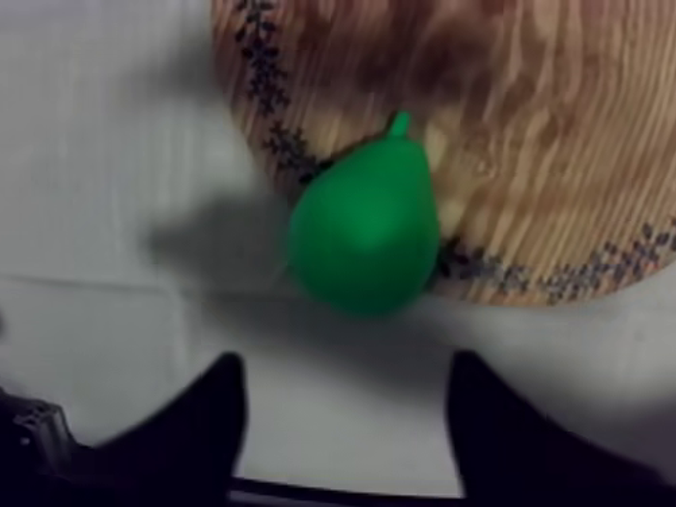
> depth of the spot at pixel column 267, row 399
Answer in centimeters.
About 30.3 cm
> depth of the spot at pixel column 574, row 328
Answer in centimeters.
About 26.4 cm
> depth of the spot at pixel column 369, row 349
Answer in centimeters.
About 28.6 cm
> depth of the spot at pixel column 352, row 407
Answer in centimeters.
About 29.7 cm
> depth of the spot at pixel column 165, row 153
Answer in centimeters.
About 27.3 cm
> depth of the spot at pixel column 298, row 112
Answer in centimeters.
About 25.1 cm
